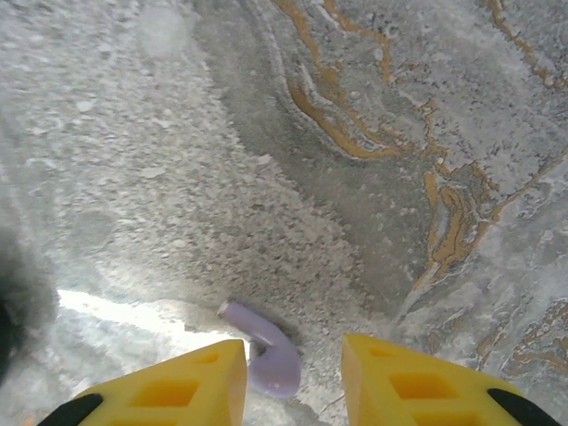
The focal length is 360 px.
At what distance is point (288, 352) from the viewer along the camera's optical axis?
0.355 feet

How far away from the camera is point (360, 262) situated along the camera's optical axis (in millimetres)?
105

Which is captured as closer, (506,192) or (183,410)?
(183,410)

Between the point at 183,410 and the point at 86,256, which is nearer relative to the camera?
the point at 183,410

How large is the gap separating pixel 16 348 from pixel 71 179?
0.05 metres

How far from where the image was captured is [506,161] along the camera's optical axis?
0.329 feet

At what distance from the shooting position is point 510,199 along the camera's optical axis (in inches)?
4.05

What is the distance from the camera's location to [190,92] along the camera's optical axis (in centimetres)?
9.2

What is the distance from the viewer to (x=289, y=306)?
10.7 cm

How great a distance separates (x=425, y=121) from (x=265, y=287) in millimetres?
64

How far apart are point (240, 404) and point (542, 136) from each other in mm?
108

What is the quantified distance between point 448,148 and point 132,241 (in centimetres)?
9.1

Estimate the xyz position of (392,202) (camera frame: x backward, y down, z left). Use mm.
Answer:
(-101, -3, -30)

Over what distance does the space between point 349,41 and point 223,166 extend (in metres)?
0.04

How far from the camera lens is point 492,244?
106 mm

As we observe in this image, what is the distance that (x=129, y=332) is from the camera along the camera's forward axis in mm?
106

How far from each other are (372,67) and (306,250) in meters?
0.05

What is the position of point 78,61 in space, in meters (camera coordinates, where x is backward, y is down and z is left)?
(-0.089, -0.037, 0.051)

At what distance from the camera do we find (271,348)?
0.11 meters

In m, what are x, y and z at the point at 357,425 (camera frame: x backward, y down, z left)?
(-0.077, 0.046, -0.016)

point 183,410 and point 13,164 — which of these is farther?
point 13,164
